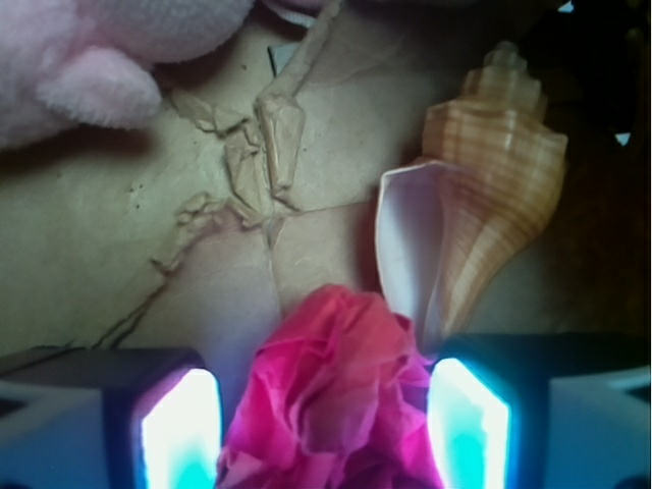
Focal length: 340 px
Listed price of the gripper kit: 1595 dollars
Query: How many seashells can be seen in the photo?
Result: One
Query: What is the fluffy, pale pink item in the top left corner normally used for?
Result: Cuddling or playing with
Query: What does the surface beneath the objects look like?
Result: Torn, wrinkled brown paper or cardboard
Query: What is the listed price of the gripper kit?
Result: The gripper kit is listed at 1595 dollars.
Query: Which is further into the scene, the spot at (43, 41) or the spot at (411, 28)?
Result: spot at (411, 28)
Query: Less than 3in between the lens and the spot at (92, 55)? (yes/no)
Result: Yes
